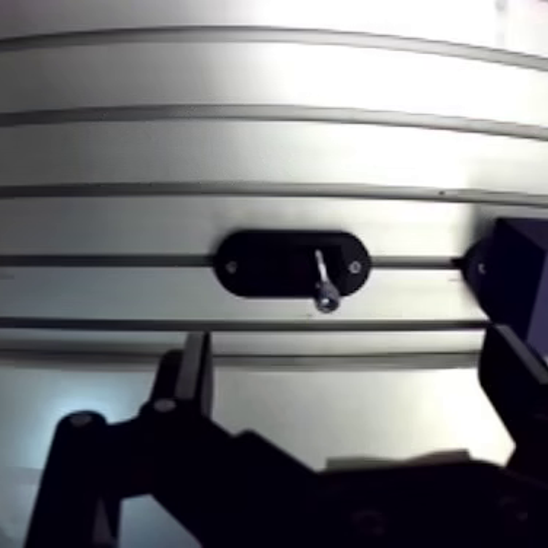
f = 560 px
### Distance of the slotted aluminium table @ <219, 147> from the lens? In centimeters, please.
34.7 cm

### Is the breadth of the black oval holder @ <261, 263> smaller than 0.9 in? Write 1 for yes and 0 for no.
0

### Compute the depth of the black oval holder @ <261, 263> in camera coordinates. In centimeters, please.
36.1 cm

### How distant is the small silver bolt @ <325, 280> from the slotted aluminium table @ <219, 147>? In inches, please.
4.2 in

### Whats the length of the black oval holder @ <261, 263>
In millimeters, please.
104 mm

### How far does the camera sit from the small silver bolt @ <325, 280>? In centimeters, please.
34.4 cm

